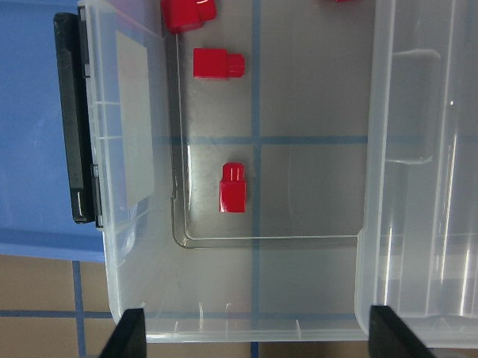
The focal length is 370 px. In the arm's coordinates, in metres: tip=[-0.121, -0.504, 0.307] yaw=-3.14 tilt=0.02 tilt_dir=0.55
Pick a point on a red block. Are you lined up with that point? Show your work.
Red block: at (232, 185)
Going straight down, the gripper lands at: (243, 202)
Gap right in the picture ≈ -0.012 m
Gap up in the picture ≈ 0.020 m
Picture right, in the arm's axes = (cos(yaw), sin(yaw)) = (cos(-3.14), sin(-3.14)) = (-1.000, -0.002)
Picture up, in the arm's axes = (-sin(yaw), cos(yaw)) = (0.002, -1.000)
Move = gap right × picture right + gap up × picture up = -0.012 × (-1.000, -0.002) + 0.020 × (0.002, -1.000) = (0.012, -0.020) m
Target = tip + move = (-0.121, -0.504) + (0.012, -0.020) = (-0.109, -0.524) m
Distance to move = √(0.012² + (-0.020)²) = 0.023 m
Lined up (within 0.02 m)? 0.023 ≥ 0.02, so no
